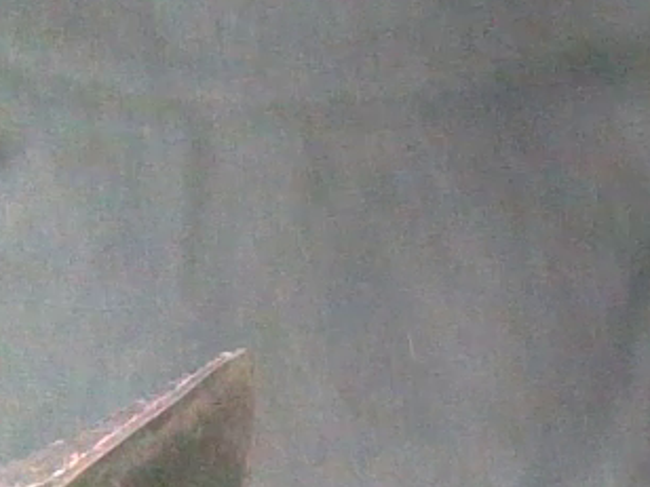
how far apart point (471, 106) and point (642, 450)
[millimetres] Just the number. Answer: 77
how far apart point (389, 76) and point (115, 230)
[millimetres] Just the number. Answer: 75
how far apart point (383, 142) and point (199, 454)
[millimetres] Just the number. Answer: 79
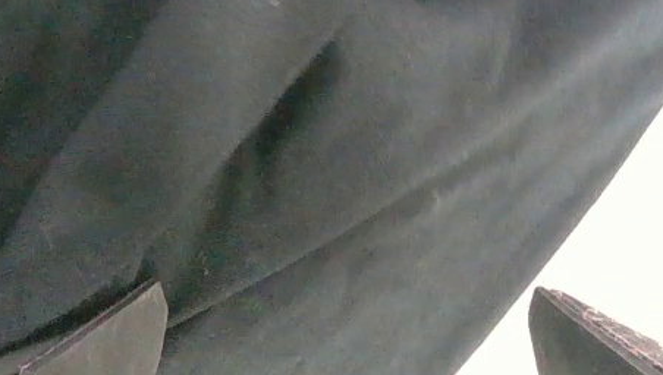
how far apart point (145, 325) and point (5, 144)
[millimetres] Just the number. Answer: 46
how far apart point (618, 56) and point (217, 342)
[millimetres] Just the number. Answer: 140
how far apart point (390, 358) and point (487, 199)
[millimetres] Just the number. Answer: 56
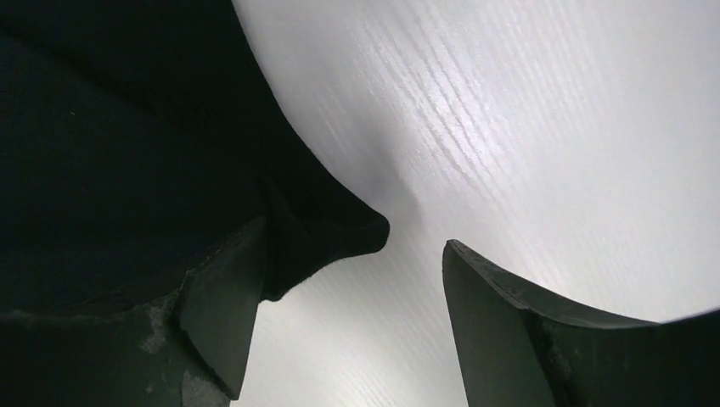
how far apart point (213, 30) and point (217, 249)
[millimetres] Just the number. Answer: 88
how far apart point (696, 332) and point (37, 30)
[millimetres] Just the number. Answer: 208
how far apart point (292, 361) and point (545, 48)
[millimetres] Just the number. Answer: 194
